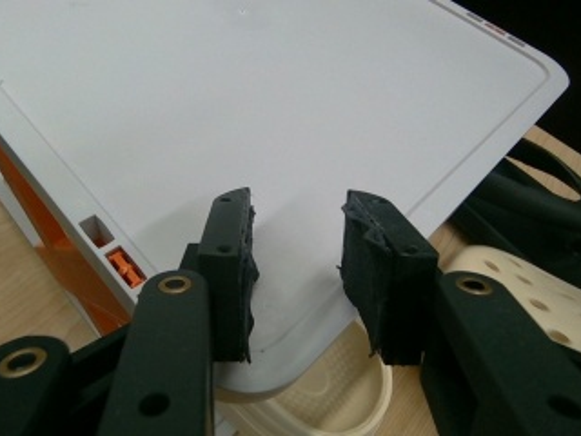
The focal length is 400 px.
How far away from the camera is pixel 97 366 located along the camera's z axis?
0.064 metres

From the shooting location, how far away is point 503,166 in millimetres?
386

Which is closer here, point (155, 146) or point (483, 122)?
point (155, 146)

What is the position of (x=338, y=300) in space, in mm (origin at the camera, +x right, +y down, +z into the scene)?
(12, 20, 98)

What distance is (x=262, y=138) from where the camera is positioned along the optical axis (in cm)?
14.2

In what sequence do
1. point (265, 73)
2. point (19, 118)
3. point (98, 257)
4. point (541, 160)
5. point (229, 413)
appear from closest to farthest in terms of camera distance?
point (98, 257) → point (19, 118) → point (265, 73) → point (229, 413) → point (541, 160)

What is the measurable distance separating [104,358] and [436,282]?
0.061 m

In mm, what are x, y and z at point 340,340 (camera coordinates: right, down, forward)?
(28, 71, 230)

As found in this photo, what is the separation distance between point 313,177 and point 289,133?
0.84 inches

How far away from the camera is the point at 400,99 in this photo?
0.174 metres

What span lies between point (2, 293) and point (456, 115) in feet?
0.934

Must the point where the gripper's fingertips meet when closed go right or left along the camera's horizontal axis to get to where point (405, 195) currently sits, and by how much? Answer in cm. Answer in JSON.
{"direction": "right", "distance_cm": 3.6}

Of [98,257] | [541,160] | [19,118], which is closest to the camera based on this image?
[98,257]

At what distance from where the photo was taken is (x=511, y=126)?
0.588 feet

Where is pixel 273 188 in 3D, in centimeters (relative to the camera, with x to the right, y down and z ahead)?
(-0.6, -1.0, 13.1)

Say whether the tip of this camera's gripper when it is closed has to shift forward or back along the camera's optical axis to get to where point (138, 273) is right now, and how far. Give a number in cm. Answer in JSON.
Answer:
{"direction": "back", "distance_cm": 2.6}

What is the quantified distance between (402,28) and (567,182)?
25.2cm

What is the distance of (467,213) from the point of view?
355 millimetres

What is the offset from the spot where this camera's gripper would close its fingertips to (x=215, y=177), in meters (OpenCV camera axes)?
(-0.025, -0.015, 0.009)

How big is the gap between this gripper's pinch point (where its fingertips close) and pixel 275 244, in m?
0.008

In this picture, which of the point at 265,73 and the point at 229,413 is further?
the point at 229,413

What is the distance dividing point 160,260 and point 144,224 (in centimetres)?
1.3

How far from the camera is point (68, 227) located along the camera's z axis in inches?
4.12

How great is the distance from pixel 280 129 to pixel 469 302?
0.320 ft

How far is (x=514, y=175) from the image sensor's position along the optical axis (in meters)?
0.385

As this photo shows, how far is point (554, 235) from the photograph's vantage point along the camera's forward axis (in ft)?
1.192

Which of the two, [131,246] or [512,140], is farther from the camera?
[512,140]
